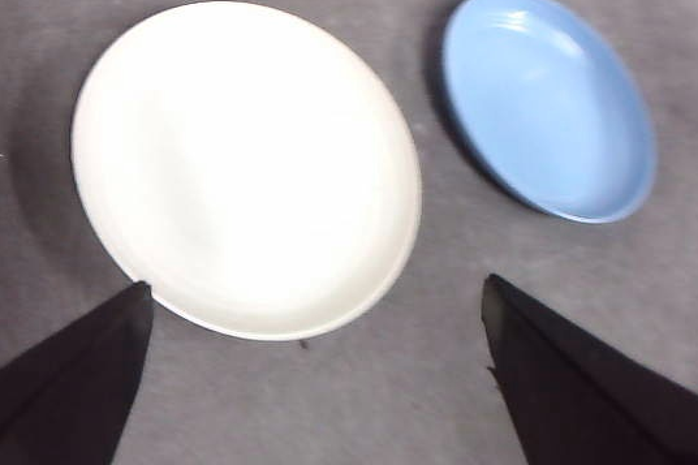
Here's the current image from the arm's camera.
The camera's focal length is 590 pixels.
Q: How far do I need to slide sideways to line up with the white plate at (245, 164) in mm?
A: 45 to the left
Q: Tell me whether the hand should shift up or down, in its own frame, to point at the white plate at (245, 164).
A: down
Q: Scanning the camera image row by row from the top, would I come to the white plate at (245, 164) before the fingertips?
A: yes
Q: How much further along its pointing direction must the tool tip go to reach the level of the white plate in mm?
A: 219
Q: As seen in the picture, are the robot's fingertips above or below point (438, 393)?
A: above
